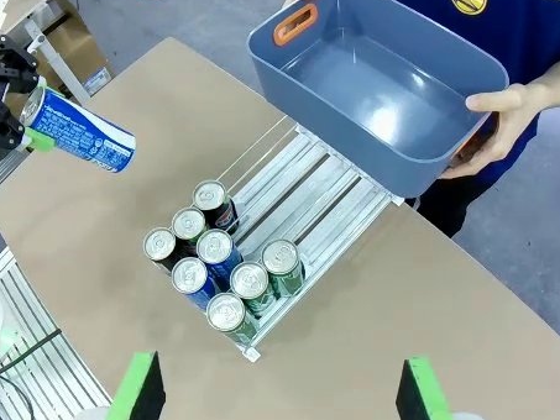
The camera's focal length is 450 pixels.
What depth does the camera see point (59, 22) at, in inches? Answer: That's 72 inches.
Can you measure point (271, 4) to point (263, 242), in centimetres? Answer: Around 189 centimetres, point to point.
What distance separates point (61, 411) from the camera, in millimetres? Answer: 791 millimetres from the camera.
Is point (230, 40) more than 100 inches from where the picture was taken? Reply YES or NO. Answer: NO
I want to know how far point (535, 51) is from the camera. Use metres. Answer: Estimated at 0.55 metres.
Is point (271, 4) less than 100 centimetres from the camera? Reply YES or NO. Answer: NO
